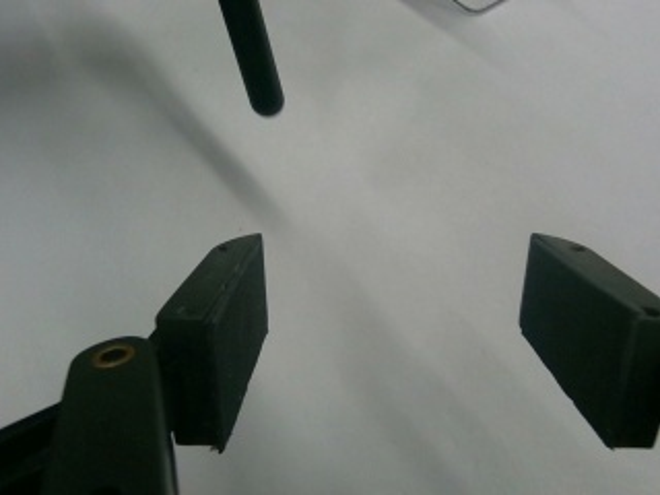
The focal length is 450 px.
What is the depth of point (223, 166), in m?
0.215
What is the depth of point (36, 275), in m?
0.195
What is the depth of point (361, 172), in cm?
20.7
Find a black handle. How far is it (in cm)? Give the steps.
Position in the image: (250, 58)
Edges: (238, 60), (272, 50)
Size in the image = sqrt((272 - 238)^2 + (60 - 50)^2) = 35 px
True size ≈ 1.1 cm
Depth = focal length * true size / size in the image = 450 * 1.1 / 35 = 14.1 cm
